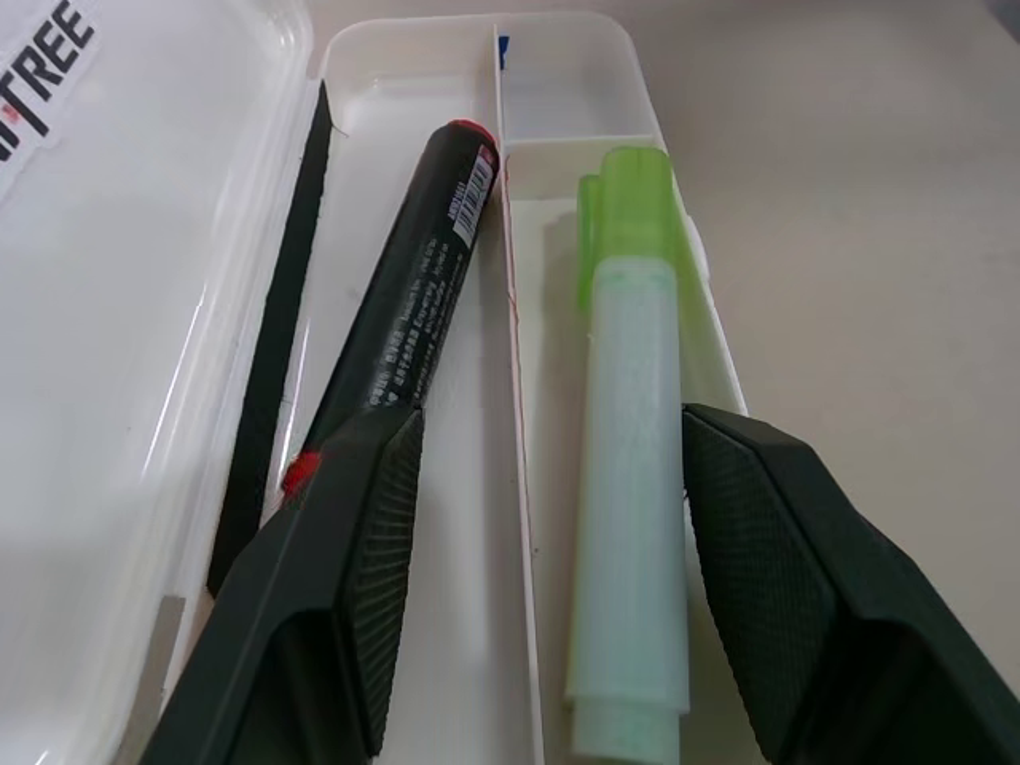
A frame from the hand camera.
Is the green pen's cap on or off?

The green cap is on the pen.

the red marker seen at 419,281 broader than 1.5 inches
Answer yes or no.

No

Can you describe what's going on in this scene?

A gripper with two dark, ridged fingers is reaching over a white plastic case on a pale surface. The case is split into compartments, with a black marker with red ends on the left and a pale pen with a bright green cap on the right. The green-capped pen sits between the gripper's fingers.

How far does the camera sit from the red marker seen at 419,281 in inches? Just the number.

5

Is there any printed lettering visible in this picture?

Yes, there is printed lettering in view, including the word "TREE" at the upper left.

